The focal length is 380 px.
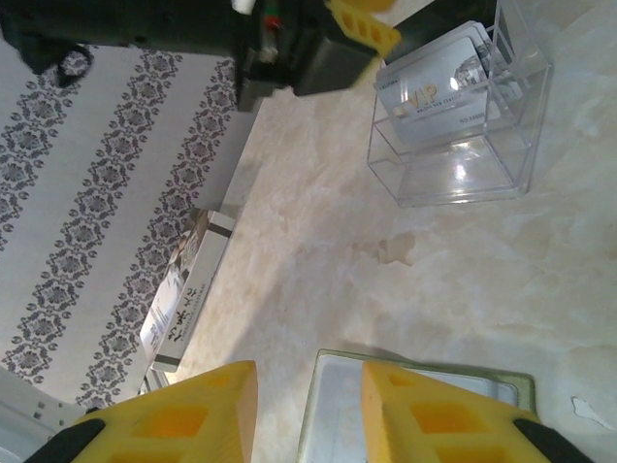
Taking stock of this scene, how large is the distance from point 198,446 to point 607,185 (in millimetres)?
224

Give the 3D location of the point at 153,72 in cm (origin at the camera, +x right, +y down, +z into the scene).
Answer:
(-30.2, -31.0, 74.2)

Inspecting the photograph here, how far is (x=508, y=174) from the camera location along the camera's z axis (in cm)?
23.9

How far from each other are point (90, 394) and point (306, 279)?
1.886 ft

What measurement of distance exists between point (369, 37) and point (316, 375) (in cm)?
23.4

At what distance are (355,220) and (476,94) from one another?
0.505ft

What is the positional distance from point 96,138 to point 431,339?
69.4cm

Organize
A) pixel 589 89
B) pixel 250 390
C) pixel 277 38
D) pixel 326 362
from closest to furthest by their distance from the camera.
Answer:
pixel 250 390
pixel 277 38
pixel 589 89
pixel 326 362

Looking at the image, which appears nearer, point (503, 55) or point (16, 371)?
point (503, 55)

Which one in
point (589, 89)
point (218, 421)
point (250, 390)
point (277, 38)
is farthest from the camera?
point (589, 89)

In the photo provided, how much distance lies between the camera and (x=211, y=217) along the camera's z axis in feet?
2.061

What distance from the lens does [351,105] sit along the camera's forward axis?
454mm

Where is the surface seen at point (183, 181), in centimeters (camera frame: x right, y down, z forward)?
(-25.5, -10.1, 78.0)

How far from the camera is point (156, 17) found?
18.1cm

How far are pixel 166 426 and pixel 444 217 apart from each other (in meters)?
0.242

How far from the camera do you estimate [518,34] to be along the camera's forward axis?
0.757 feet

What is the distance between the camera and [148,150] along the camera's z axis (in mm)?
744

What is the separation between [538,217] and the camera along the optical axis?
0.707ft

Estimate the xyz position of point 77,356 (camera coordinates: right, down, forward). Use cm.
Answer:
(-42.7, 23.1, 69.4)

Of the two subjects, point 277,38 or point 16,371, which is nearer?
point 277,38

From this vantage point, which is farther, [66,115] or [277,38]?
[66,115]

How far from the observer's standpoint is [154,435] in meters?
0.064

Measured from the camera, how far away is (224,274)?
0.598 metres
